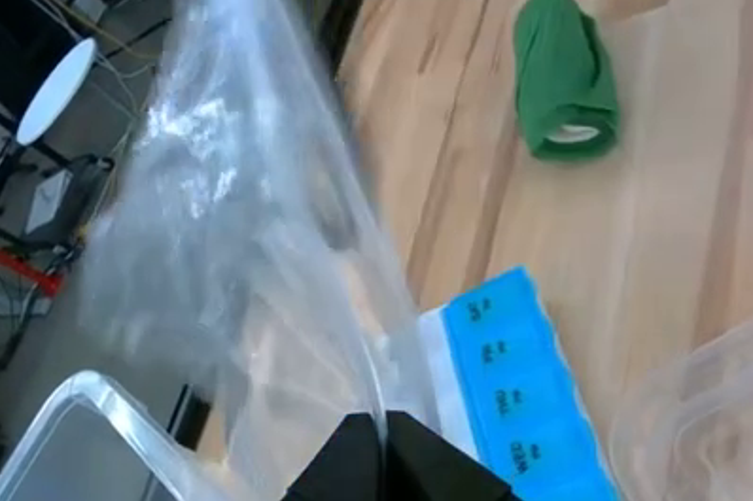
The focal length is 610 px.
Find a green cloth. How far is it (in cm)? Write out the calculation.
Position in the image: (566, 78)
Edge pixels: (517, 75), (612, 75)
Size in pixels = 612 - 517 = 95 px
True size ≈ 5.0 cm
Distance from the camera = focal length × true size / size in pixels = 610 × 5.0 / 95 = 32.1 cm
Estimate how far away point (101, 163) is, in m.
3.65
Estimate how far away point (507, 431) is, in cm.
26.8
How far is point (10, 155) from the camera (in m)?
4.38
